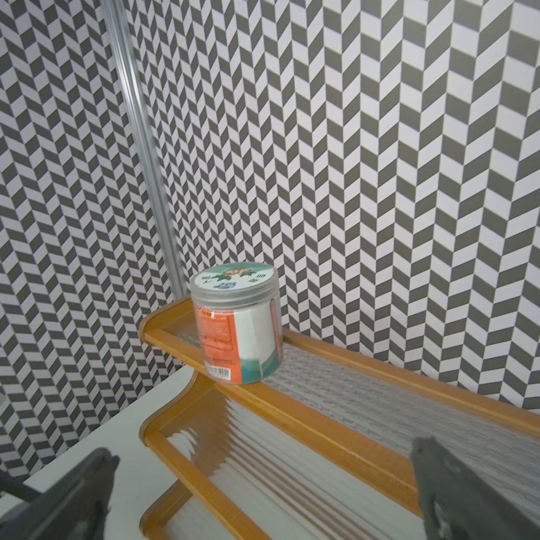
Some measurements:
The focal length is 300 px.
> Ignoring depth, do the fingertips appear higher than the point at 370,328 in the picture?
No.
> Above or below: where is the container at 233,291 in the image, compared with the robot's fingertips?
Above.
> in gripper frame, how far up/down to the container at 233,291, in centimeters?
Down: 3.0 centimeters.
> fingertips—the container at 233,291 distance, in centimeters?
16.2 centimeters.
